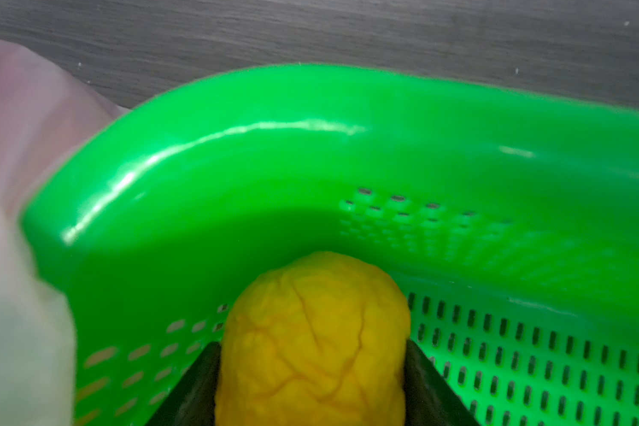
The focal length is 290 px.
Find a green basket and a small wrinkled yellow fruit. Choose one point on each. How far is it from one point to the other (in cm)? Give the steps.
Green basket: at (546, 218), depth ≈ 5.1 cm
Small wrinkled yellow fruit: at (318, 324), depth ≈ 7.9 cm
Gap in the image plane ≈ 5.0 cm
Depth gap = 7.9 - 5.1 = 2.8 cm
Distance = √(gap in the image plane² + depth gap²) = √(5.0² + 2.8²) = 5.7 cm
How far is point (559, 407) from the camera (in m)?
0.121
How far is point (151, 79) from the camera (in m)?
0.165
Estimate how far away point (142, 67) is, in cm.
16.7
